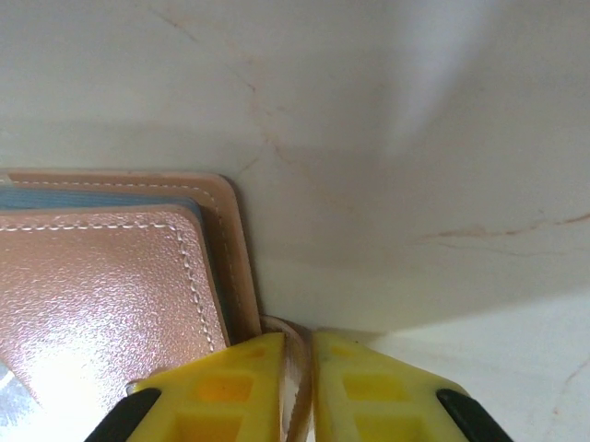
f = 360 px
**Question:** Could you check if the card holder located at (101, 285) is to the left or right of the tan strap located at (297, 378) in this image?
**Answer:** Left.

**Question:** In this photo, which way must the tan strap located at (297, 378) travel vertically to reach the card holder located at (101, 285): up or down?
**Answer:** Up.

